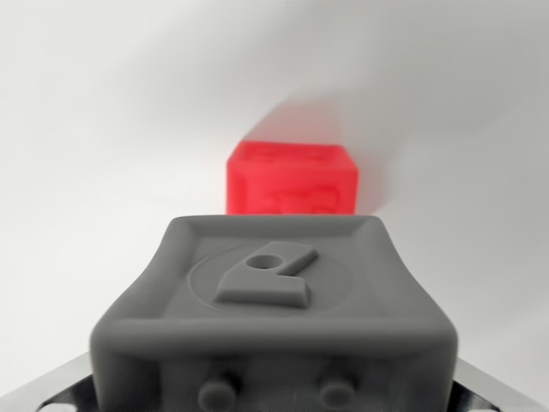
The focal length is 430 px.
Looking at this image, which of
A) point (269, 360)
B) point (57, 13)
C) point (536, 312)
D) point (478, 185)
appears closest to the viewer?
point (269, 360)

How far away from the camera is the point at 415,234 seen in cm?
23.7

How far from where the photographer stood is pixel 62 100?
21.9 centimetres

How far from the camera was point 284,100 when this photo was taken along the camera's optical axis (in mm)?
217

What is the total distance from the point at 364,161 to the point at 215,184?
7.9cm

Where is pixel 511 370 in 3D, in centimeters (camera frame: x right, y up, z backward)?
(13.8, -9.8, -26.2)

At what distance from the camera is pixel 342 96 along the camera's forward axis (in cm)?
21.6

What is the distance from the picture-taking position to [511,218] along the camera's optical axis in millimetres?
234

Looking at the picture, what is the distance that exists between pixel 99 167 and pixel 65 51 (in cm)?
5.8

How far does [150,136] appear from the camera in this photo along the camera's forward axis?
22.4 cm

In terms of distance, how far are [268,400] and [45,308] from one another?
0.227 meters

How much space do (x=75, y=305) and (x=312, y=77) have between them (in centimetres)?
18.5

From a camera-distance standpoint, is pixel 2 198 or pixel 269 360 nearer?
pixel 269 360

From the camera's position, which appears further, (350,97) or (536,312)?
(536,312)

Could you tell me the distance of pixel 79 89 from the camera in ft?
0.713

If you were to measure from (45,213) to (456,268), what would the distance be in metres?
0.227

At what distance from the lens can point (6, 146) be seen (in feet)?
0.742

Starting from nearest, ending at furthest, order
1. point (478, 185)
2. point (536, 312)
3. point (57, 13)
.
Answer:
point (57, 13) → point (478, 185) → point (536, 312)

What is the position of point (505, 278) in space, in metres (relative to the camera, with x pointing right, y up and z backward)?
(0.125, -0.040, -0.244)

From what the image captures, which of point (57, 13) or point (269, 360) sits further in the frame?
point (57, 13)

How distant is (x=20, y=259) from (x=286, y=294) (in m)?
0.223

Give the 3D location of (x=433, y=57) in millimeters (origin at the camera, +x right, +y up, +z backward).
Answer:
(73, 72, -211)

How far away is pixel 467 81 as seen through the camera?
0.214 m
